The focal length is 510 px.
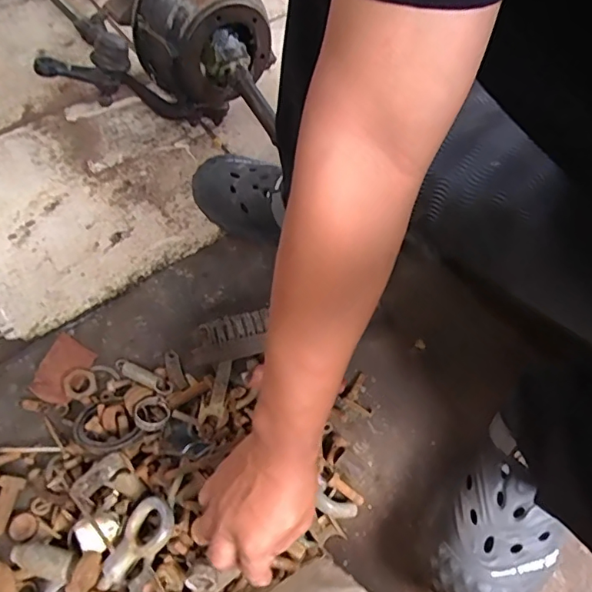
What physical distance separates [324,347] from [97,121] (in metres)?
0.66

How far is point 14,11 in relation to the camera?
909 mm

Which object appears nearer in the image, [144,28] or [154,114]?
[144,28]

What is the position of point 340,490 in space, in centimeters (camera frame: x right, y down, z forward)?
(4.5, 19.8, 51.4)

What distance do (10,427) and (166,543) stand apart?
0.22 m

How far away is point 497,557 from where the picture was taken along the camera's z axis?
1.456ft

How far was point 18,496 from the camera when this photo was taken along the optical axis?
50.9 cm

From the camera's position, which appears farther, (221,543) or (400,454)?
(400,454)

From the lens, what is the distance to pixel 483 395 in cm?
57.2

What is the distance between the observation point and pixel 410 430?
0.56 meters

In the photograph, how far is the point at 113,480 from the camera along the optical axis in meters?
0.50

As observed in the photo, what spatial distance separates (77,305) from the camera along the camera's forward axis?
0.65 metres

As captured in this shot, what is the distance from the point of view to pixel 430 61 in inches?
9.69

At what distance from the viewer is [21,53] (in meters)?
0.93

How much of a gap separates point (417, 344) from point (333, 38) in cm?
41.0

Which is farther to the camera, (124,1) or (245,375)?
(124,1)

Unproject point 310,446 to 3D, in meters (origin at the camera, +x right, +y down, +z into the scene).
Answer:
(0.011, 0.112, 0.376)

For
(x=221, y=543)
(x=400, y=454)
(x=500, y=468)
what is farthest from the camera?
(x=400, y=454)

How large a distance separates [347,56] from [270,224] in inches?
14.44

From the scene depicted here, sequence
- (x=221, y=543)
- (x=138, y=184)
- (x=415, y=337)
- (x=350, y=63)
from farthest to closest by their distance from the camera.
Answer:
(x=138, y=184) > (x=415, y=337) > (x=221, y=543) > (x=350, y=63)

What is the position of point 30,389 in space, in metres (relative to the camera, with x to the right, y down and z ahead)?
(-0.292, 0.103, 0.557)

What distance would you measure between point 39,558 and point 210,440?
0.18 m

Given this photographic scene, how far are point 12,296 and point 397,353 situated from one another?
1.625ft
